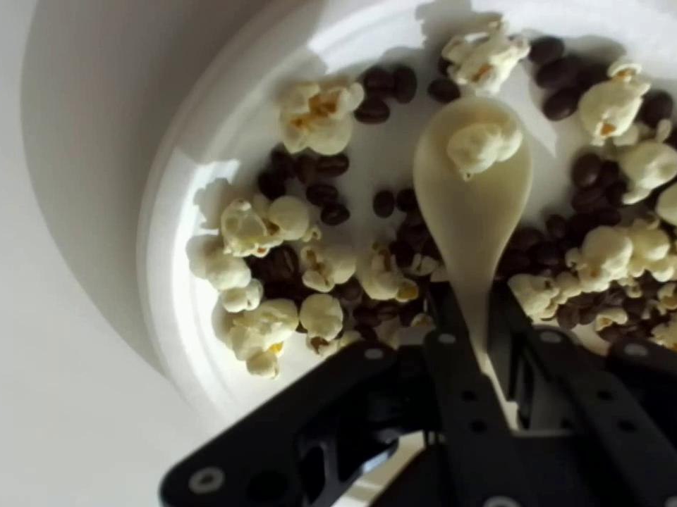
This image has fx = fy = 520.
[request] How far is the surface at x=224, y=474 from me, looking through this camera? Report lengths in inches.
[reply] Approx. 3.4 in.
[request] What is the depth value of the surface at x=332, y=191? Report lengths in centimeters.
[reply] Approx. 16.9 cm.
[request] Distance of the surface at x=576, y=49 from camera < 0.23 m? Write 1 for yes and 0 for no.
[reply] 1
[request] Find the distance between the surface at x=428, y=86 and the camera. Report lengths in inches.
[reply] Approx. 6.1 in.
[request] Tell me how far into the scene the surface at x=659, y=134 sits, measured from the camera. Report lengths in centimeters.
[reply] Approx. 15.1 cm.
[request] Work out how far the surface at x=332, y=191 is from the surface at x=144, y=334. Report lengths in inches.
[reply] Approx. 3.8 in.
